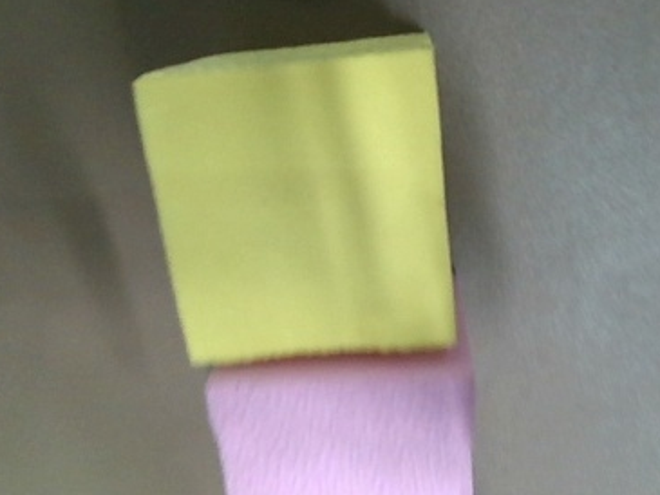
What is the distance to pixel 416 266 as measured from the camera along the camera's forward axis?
13.8cm

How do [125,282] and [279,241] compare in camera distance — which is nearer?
[279,241]

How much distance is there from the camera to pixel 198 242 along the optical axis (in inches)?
5.59

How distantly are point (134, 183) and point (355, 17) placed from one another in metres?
0.078

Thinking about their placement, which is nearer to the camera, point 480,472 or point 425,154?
point 425,154

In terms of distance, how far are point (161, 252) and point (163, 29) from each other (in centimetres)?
6.3

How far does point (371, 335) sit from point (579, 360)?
0.092 m

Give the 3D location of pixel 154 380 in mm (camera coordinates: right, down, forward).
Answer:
(-55, 42, 224)

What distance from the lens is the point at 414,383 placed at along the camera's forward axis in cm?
14.4

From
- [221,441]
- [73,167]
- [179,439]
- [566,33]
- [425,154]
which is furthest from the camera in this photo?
[179,439]

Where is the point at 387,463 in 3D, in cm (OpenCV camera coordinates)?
(1.3, 4.7, 15.0)

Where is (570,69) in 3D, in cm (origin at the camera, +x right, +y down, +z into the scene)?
(6.3, -4.7, 18.0)

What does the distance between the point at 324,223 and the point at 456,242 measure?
0.072 m

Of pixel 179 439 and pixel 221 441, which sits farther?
pixel 179 439

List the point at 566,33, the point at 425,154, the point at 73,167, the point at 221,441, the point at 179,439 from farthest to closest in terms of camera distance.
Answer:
1. the point at 179,439
2. the point at 73,167
3. the point at 566,33
4. the point at 221,441
5. the point at 425,154

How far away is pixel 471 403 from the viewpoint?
147 millimetres

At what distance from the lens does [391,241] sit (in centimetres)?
13.7

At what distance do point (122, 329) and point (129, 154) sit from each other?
0.181 feet

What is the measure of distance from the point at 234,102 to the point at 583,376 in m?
0.137

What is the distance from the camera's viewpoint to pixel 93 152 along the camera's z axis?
0.203 metres

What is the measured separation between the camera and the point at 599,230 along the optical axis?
0.629 feet

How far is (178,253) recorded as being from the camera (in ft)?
0.470

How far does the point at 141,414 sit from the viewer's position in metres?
0.229
